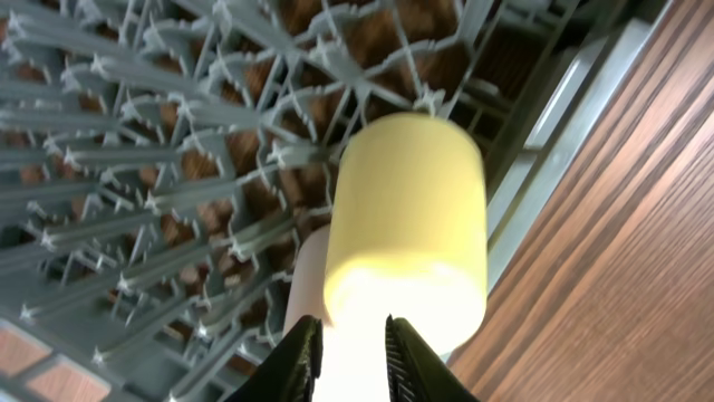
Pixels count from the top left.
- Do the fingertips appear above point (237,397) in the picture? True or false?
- True.
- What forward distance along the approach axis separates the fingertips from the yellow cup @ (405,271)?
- The yellow cup @ (405,271): 4.1 centimetres.
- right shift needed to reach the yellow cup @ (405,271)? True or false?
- true
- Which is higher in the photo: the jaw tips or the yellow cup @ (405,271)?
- The yellow cup @ (405,271) is higher in the photo.
